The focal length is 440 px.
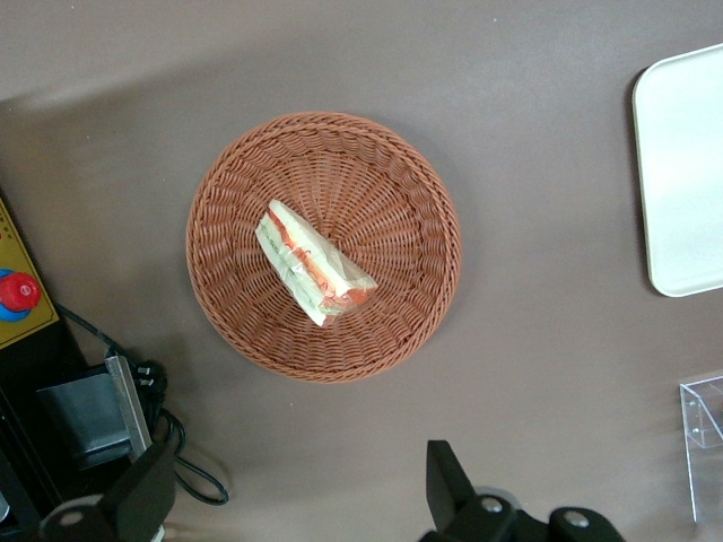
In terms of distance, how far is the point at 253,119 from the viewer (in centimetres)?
48.0

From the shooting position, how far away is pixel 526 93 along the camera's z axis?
0.469 m

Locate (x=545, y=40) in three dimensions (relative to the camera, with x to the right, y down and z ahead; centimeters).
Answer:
(18.9, -24.8, 45.5)

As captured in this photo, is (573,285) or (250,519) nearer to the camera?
(573,285)

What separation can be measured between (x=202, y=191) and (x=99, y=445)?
34.6 cm

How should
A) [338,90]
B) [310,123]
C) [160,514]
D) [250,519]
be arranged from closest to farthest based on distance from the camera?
[160,514] < [310,123] < [338,90] < [250,519]

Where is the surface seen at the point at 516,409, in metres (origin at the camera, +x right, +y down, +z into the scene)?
(0.198, 0.172, 0.568)

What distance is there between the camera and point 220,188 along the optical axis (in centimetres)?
45.5

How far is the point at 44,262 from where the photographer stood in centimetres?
52.6

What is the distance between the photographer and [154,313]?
542mm

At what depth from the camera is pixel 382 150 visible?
0.443 metres

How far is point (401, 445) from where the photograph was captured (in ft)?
1.919

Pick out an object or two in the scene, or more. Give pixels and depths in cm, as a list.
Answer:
- tray (682, 171): 48.3 cm
- sandwich (313, 262): 41.7 cm

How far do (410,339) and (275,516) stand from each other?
351 millimetres

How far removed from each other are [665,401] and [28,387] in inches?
30.02

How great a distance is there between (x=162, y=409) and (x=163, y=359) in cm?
6.8

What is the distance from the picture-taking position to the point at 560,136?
0.479 metres

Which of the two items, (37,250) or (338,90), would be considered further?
(37,250)
